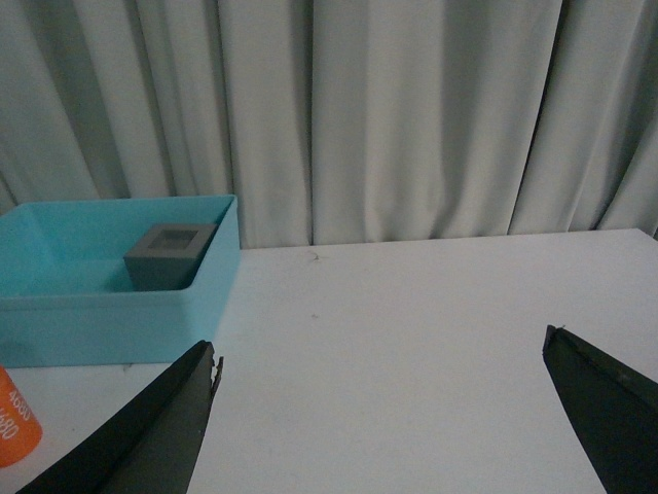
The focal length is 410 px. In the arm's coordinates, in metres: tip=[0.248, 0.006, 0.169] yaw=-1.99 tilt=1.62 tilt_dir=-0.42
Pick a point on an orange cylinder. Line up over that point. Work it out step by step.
Orange cylinder: at (22, 432)
Where the gripper would land: below the image
Gap right in the image ≈ -0.280 m
Gap up in the image ≈ 0.160 m
Image right, in the arm's axes = (cos(yaw), sin(yaw)) = (cos(-1.99), sin(-1.99)) = (-0.407, -0.913)
Image up, in the arm's axes = (-sin(yaw), cos(yaw)) = (0.913, -0.407)
Move = gap right · image right + gap up · image up = -0.280 · (-0.407, -0.913) + 0.160 · (0.913, -0.407) = (0.260, 0.191) m
New position = tip + move = (0.248, 0.006) + (0.260, 0.191) = (0.508, 0.197) m
Distance to move = √(0.260² + 0.191²) = 0.323 m
Lined up to begin with (within 0.02 m)? 0.323 ≥ 0.02, so no
